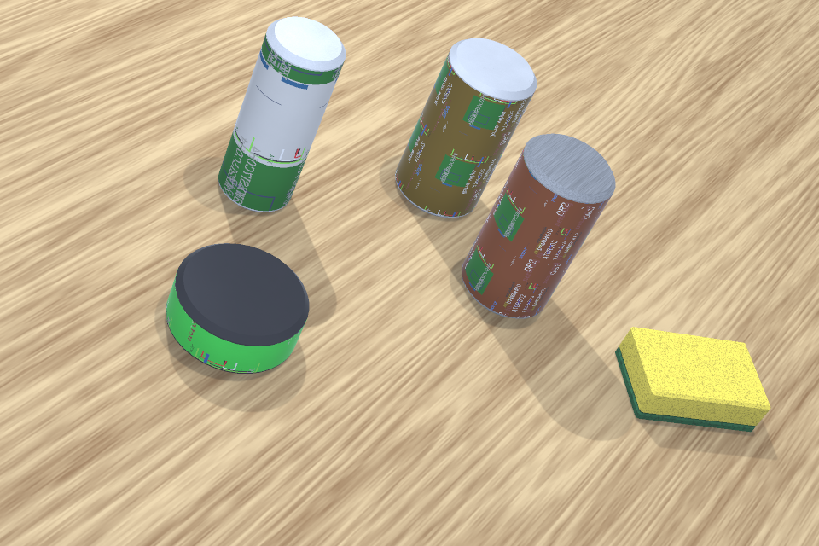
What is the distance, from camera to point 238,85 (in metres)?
1.039

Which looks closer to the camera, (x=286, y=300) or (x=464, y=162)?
(x=286, y=300)

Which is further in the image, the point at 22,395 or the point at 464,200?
the point at 464,200

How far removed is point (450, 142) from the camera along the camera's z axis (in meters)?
0.963

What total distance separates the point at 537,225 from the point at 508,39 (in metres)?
0.367

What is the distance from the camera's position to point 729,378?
0.952 metres

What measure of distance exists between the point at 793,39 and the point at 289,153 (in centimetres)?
71.4

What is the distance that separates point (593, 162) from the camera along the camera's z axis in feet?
2.986

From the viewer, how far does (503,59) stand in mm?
961

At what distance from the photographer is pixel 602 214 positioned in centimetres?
108.5

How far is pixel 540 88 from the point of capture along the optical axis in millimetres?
1183

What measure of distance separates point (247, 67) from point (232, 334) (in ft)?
1.032

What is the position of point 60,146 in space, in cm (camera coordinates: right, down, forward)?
(-23.6, -8.6, 92.5)

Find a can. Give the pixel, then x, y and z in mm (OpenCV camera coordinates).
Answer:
(537, 225), at (84, -31, 898)

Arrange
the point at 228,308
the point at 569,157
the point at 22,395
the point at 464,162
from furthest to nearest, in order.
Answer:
1. the point at 464,162
2. the point at 569,157
3. the point at 228,308
4. the point at 22,395

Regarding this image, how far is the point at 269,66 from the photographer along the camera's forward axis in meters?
0.869

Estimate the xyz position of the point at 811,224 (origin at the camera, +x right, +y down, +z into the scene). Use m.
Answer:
(0.347, -0.042, 1.180)

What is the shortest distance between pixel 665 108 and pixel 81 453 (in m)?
0.674
